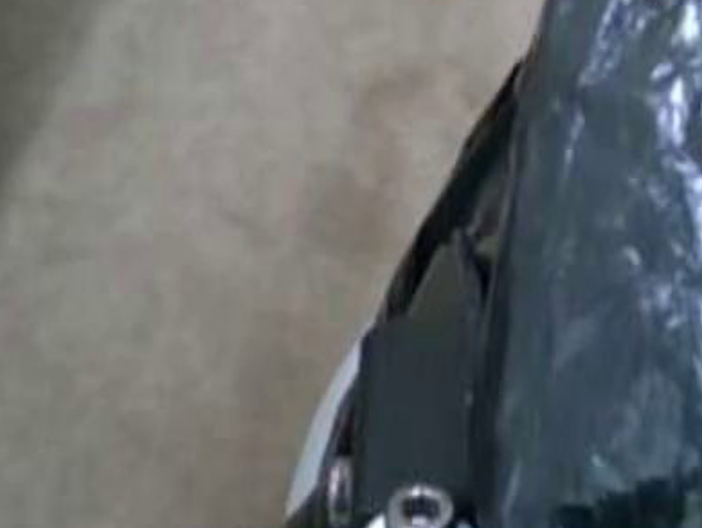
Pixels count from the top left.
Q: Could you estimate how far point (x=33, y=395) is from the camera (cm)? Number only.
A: 51.3
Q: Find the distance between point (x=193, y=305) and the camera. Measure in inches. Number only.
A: 21.9
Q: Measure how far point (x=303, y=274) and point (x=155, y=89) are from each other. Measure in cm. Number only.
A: 14.0
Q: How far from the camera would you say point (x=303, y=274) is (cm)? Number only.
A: 58.4
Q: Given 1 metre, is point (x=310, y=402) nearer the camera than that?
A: Yes.
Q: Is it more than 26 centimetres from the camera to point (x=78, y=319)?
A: Yes.
